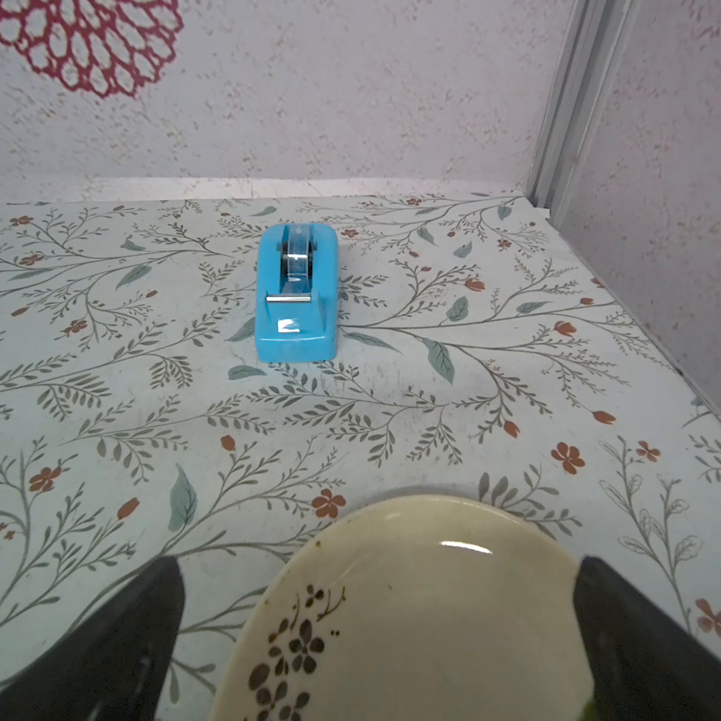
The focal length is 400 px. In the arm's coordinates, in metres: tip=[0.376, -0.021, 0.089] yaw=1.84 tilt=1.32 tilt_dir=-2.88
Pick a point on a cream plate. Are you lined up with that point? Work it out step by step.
Cream plate: at (431, 623)
Where the gripper would land if lowered vertically: (379, 676)
Gap right in the image ≈ 0.020 m
Gap up in the image ≈ 0.016 m
Image right, in the arm's axes = (cos(yaw), sin(yaw)) = (cos(1.84), sin(1.84)) = (-0.266, 0.964)
Image up, in the arm's axes = (-sin(yaw), cos(yaw)) = (-0.964, -0.266)
Move = gap right * image right + gap up * image up = 0.020 * (-0.266, 0.964) + 0.016 * (-0.964, -0.266) = (-0.021, 0.015) m
Goal = tip + move = (0.376, -0.021) + (-0.021, 0.015) = (0.355, -0.006) m
Distance to move = sqrt((-0.021)^2 + 0.015^2) = 0.026 m
Lined up (within 0.02 m)? 0.026 >= 0.02, so no
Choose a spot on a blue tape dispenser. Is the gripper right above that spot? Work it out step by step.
Blue tape dispenser: at (298, 299)
Where the gripper would land if lowered vertically: (379, 676)
Gap right in the image ≈ -0.050 m
Gap up in the image ≈ 0.159 m
Image right, in the arm's axes = (cos(yaw), sin(yaw)) = (cos(1.84), sin(1.84)) = (-0.266, 0.964)
Image up, in the arm's axes = (-sin(yaw), cos(yaw)) = (-0.964, -0.266)
Move = gap right * image right + gap up * image up = -0.050 * (-0.266, 0.964) + 0.159 * (-0.964, -0.266) = (-0.140, -0.090) m
Goal = tip + move = (0.376, -0.021) + (-0.140, -0.090) = (0.236, -0.111) m
Distance to move = sqrt((-0.140)^2 + (-0.090)^2) = 0.166 m
Lined up (within 0.02 m)? 0.166 >= 0.02, so no
